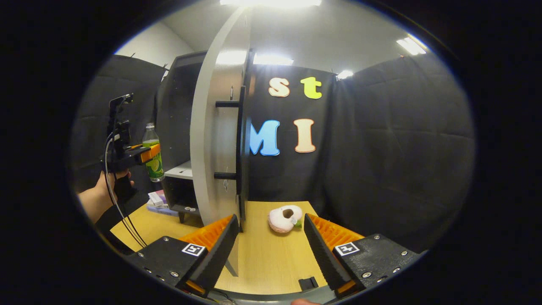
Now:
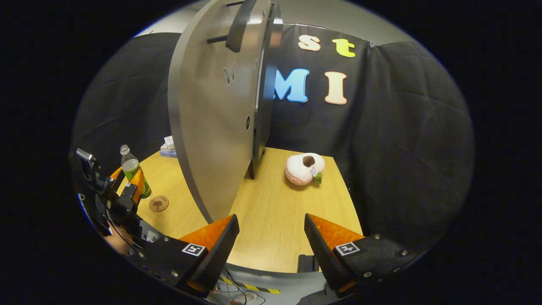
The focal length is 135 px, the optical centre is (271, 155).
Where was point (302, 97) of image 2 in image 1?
[274, 150]
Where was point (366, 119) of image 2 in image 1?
[334, 161]
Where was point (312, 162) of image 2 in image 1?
[291, 213]
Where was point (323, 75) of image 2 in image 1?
[292, 124]
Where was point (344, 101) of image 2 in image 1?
[312, 148]
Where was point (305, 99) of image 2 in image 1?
[277, 152]
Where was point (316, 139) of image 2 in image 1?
[290, 188]
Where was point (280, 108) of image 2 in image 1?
[255, 163]
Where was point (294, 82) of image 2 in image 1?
[266, 135]
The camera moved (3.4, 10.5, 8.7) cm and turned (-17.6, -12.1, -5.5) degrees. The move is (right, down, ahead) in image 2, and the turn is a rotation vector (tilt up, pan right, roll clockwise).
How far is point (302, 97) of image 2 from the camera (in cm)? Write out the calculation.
Match in image 1: (274, 150)
Lens distortion: too large to triangulate
Depth: about 76.7 cm
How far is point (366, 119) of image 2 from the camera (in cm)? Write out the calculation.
Match in image 1: (334, 161)
Lens distortion: too large to triangulate
Depth: about 68.5 cm
